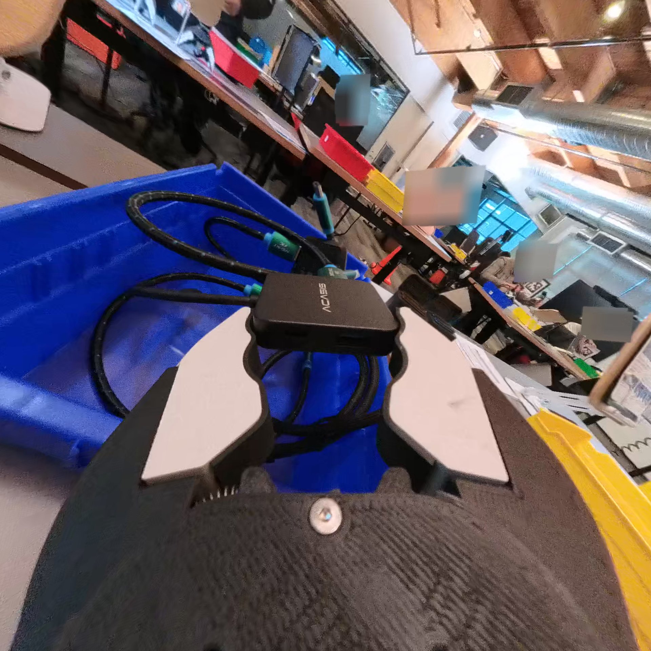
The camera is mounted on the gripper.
From this vantage point, how far off is point <347, 321>? Tell me briefly. Around 11.1 cm.
closest to cam between point <22, 118> and point <463, 431>? Tell me briefly. Looks like point <463, 431>.
Please report the distance between the lens and point <190, 132>. Tell me briefly. 219.2 cm.
